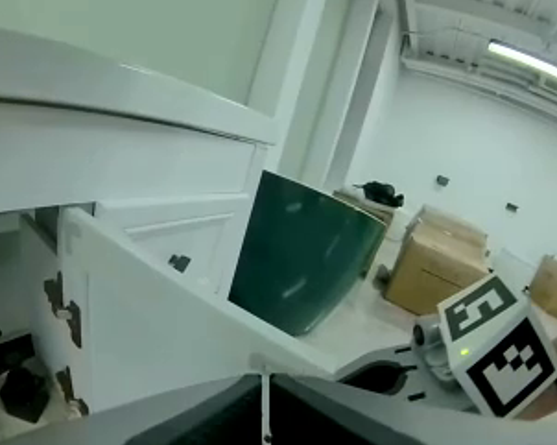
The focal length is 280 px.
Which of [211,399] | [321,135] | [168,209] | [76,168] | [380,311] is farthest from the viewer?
[321,135]

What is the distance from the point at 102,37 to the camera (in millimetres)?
688

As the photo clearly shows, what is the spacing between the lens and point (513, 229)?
12.510 feet

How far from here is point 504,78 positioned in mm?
3212

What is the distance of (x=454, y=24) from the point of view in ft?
9.23

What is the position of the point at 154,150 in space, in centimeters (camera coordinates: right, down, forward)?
(-14.6, -8.7, 30.9)

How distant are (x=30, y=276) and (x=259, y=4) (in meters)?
1.49

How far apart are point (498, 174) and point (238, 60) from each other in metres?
4.45

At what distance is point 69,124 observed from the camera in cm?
20.8

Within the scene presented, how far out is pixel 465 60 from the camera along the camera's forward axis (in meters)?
3.57

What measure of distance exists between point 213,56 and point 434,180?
13.370 feet

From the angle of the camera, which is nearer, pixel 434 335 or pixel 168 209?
pixel 434 335

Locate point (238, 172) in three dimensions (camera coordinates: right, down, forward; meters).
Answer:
(-0.070, -0.089, 0.489)

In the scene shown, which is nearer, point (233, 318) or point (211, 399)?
point (211, 399)

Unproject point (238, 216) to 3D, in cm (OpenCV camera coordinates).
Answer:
(-7.5, -1.1, 52.5)

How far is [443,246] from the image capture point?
1754mm

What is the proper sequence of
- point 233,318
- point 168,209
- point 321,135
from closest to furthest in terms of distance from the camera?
point 233,318
point 168,209
point 321,135

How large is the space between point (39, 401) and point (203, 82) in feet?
4.04

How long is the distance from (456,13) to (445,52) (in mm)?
1486

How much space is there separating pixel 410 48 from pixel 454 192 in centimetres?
228.7

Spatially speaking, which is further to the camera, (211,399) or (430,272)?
(430,272)

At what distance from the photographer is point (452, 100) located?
12.560ft

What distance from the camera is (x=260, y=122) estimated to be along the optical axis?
1.561 feet
